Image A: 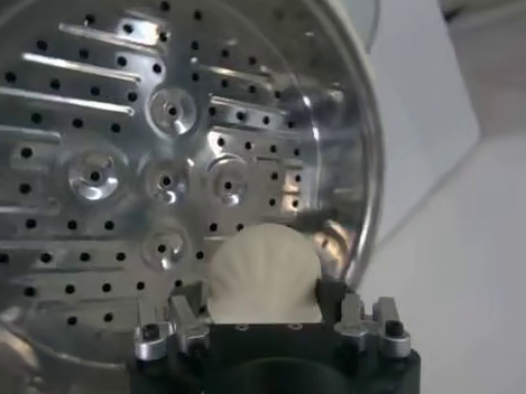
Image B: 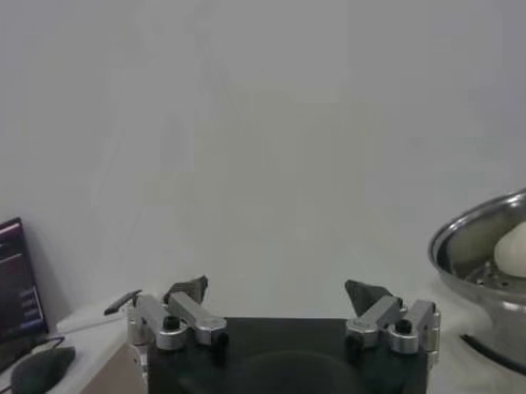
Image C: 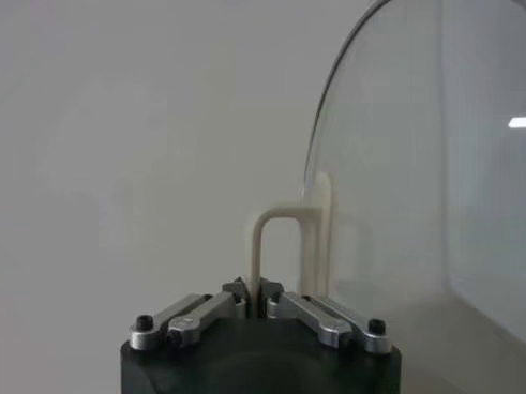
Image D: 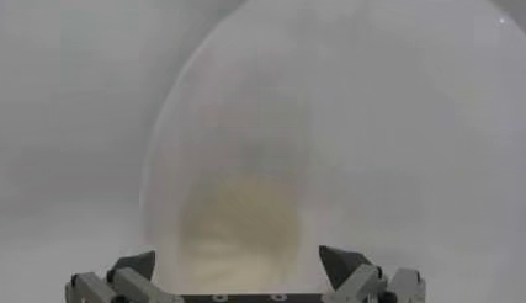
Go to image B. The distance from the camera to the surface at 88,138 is 28.2 inches.
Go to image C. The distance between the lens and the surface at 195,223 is 23.6 inches.
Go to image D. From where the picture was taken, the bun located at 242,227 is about 10.7 inches away.
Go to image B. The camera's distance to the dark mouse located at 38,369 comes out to 18.6 inches.
